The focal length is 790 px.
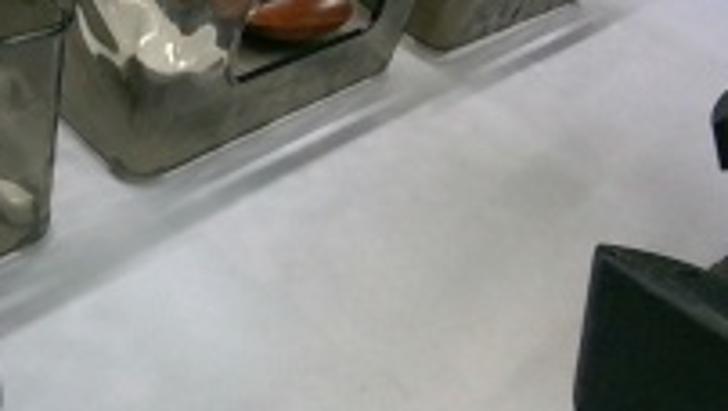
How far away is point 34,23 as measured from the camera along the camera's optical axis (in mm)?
192

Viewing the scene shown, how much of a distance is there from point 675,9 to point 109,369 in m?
0.42

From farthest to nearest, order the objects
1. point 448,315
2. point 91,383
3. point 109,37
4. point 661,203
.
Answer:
1. point 661,203
2. point 448,315
3. point 109,37
4. point 91,383

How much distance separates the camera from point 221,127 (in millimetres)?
273

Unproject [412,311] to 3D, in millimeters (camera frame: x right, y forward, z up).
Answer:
(15, 256, -34)

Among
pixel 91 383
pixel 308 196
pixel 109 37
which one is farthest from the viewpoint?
pixel 308 196

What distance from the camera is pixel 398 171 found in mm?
308

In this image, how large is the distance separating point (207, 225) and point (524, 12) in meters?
0.23

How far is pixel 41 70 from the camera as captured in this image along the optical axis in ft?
0.59

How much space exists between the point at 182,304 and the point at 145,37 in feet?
0.26

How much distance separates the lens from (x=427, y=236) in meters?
0.28

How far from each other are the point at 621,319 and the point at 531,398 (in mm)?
157

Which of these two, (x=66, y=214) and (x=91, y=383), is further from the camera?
(x=66, y=214)

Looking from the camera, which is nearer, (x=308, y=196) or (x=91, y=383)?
(x=91, y=383)

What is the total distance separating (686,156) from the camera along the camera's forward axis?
382 millimetres

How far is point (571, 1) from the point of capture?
1.526 feet

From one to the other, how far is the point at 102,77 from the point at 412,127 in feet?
0.45

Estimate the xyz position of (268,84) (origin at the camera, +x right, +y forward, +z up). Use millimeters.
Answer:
(-35, 279, 43)

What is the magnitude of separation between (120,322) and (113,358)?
1.3cm

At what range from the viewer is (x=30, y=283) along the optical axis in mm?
213

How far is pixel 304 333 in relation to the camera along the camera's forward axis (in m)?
0.23

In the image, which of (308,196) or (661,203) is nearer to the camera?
(308,196)

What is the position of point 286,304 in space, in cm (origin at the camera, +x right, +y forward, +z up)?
(-2.4, 24.0, -3.1)
